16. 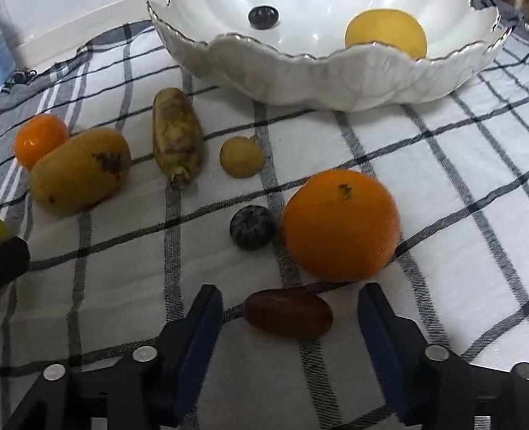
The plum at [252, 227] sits 14.2 cm from the camera.
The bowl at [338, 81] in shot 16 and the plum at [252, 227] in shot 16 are 8.0 cm apart.
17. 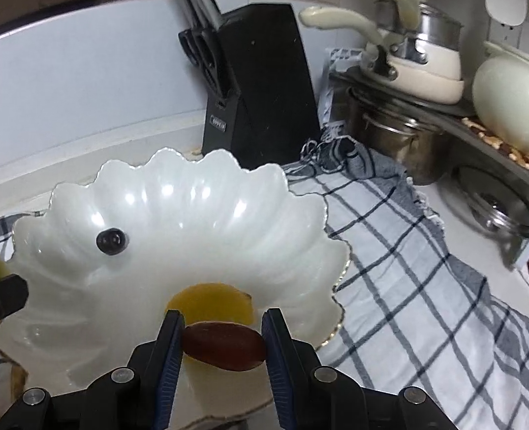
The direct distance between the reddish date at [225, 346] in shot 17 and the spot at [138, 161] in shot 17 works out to 39.2 cm.
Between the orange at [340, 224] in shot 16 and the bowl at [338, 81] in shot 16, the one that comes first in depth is the orange.
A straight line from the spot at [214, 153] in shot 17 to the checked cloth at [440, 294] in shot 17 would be 28.1 cm long.
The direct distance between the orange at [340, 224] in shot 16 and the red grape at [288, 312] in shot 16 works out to 3.7 cm.
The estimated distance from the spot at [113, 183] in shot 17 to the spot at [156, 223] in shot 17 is 6.5 cm.
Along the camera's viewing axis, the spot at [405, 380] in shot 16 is 6.5 cm out.
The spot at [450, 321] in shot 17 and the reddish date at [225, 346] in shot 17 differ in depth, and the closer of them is the reddish date at [225, 346] in shot 17.
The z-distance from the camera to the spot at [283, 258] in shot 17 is 27.3 cm.
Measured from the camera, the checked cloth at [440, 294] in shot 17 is 26.8 cm away.
